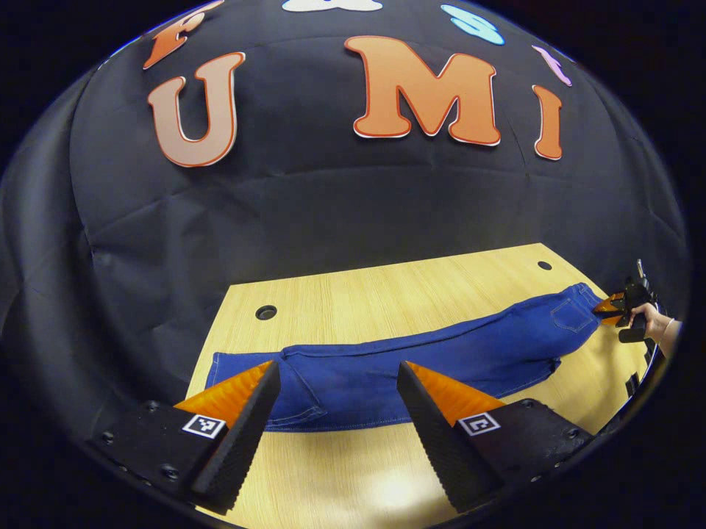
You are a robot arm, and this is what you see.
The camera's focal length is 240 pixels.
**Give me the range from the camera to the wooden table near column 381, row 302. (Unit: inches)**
22.6

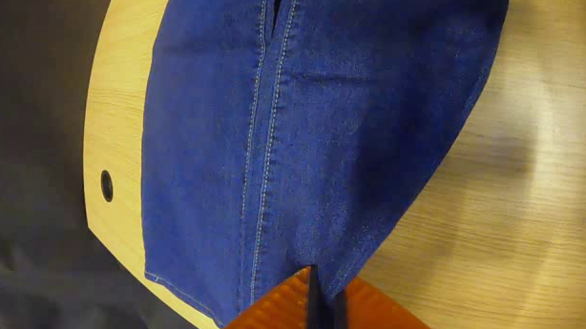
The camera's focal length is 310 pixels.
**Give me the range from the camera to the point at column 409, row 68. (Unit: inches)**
3.9

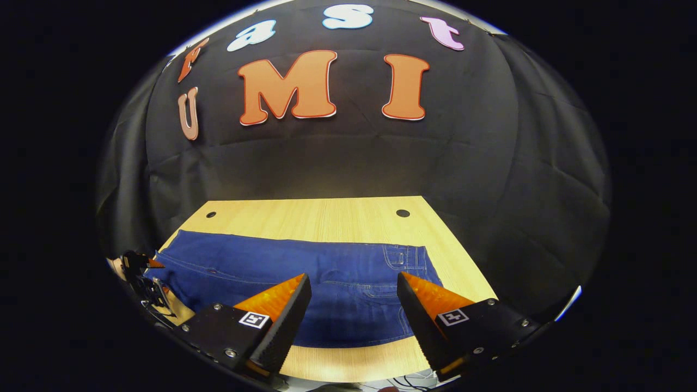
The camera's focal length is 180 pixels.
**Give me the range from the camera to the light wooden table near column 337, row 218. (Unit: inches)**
24.7

